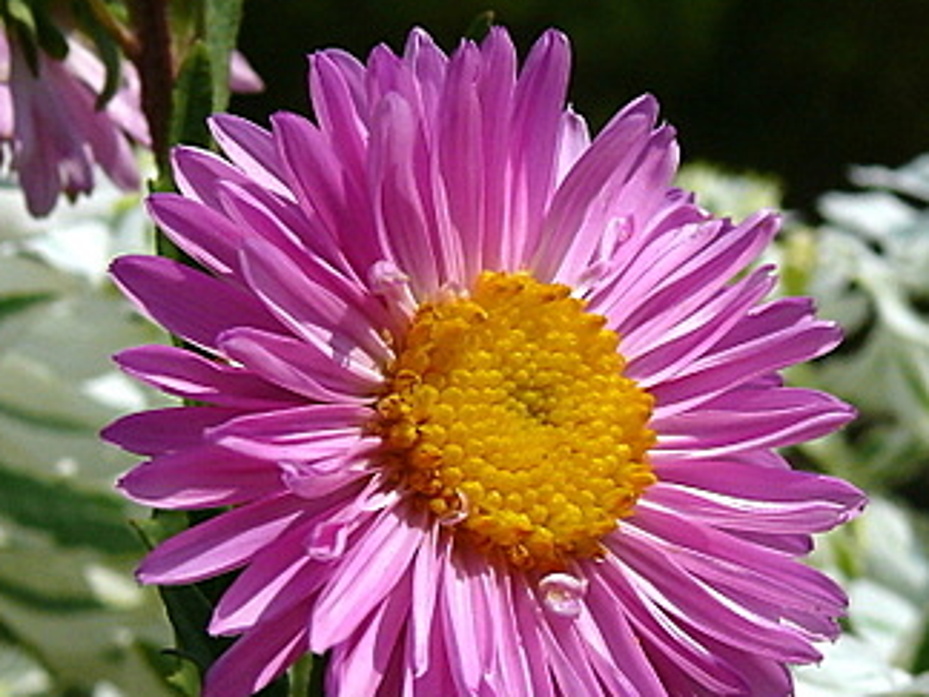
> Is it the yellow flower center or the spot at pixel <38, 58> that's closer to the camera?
yellow flower center
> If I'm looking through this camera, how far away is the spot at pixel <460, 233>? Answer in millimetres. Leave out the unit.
326
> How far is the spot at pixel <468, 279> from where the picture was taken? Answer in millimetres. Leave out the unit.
329
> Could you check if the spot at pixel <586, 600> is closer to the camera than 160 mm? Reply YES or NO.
NO.
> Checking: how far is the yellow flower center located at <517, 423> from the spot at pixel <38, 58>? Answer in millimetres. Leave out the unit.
82
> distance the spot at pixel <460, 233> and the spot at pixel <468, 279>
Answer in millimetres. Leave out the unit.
5
